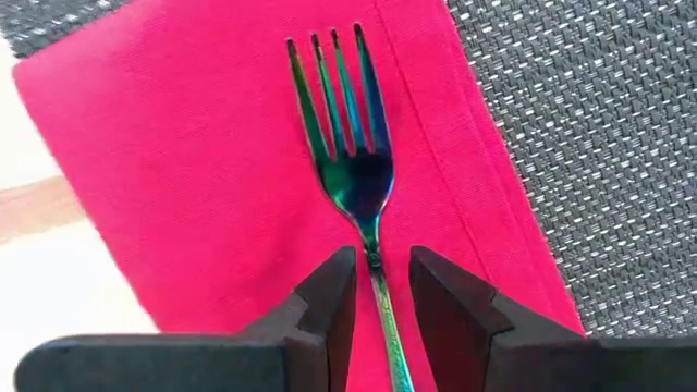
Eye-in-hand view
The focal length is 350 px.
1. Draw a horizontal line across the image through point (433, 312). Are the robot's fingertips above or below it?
above
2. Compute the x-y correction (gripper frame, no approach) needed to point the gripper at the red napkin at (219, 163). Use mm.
left: 51 mm, up: 28 mm
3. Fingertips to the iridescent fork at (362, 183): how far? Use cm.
2.5 cm
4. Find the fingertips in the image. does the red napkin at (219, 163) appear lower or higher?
higher
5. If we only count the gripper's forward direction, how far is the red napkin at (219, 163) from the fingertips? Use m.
0.009 m
